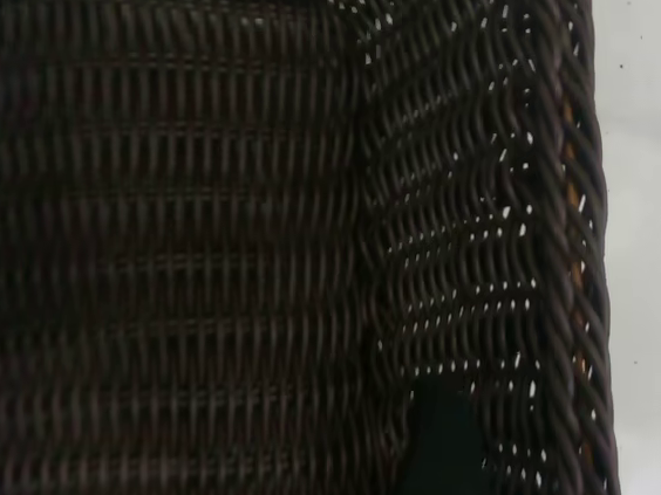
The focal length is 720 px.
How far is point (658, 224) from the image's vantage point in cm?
26.3

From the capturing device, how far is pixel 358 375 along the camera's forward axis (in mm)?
227

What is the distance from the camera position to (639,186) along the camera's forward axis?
26.2cm

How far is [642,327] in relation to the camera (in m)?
0.258

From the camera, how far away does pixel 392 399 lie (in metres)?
0.216
